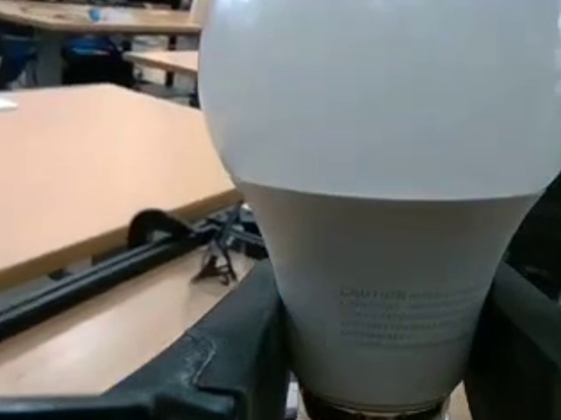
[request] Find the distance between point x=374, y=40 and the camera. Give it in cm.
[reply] 6.8 centimeters.
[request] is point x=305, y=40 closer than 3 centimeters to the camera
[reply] No.
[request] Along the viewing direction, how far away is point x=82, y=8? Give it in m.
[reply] 2.934 meters.
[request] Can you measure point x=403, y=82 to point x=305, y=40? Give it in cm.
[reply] 1.3 centimeters.
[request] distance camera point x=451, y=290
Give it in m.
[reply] 0.079 meters.
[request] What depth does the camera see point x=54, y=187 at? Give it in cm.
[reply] 87.0 centimeters.
